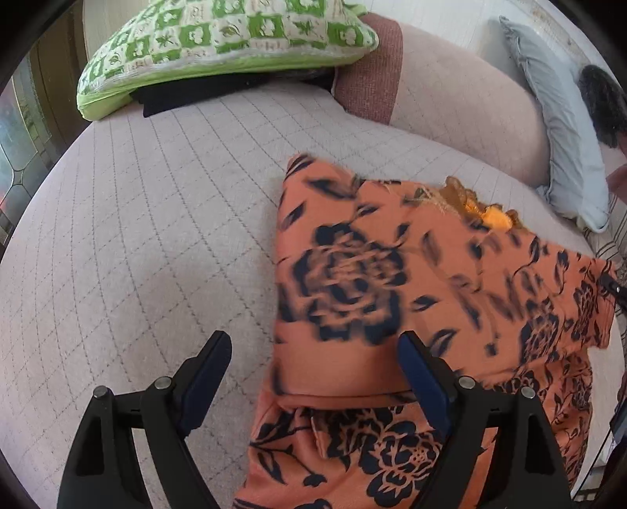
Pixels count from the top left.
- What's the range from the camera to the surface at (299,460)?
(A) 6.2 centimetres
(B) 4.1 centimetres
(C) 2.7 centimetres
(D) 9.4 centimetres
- D
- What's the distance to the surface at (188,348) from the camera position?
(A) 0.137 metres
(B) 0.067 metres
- A
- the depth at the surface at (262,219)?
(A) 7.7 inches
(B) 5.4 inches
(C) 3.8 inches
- A
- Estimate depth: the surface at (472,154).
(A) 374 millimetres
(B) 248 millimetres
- A
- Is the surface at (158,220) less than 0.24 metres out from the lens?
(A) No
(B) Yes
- B
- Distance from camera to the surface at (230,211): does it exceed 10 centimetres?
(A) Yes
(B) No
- A
